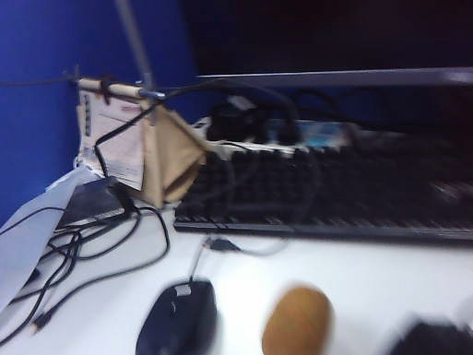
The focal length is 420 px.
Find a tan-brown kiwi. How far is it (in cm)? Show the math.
Position in the image: (298, 326)
Edges: (267, 319), (328, 340)
Span in the image = √((328 − 267)² + (340 − 319)²) = 65 px
Real span ≈ 4.8 cm
Distance = focal length × real span / span in the image = 420 × 4.8 / 65 = 31.0 cm
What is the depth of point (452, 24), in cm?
36.6
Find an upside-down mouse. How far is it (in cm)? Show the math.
Position in the image: (176, 323)
Edges: (143, 324), (215, 324)
Span in the image = 215 − 143 = 72 px
Real span ≈ 6.2 cm
Distance = focal length × real span / span in the image = 420 × 6.2 / 72 = 36.2 cm
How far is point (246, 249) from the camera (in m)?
0.470
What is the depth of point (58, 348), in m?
0.410
